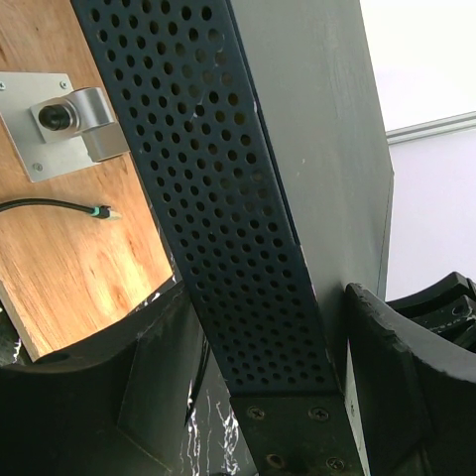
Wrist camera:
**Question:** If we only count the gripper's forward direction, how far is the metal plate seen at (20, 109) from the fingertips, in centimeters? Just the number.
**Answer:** 24.3

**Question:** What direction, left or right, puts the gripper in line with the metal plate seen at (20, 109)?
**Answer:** left

